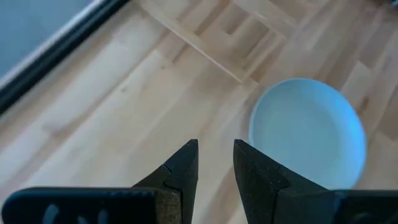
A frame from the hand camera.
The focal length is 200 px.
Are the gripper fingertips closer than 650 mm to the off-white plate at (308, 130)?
Yep
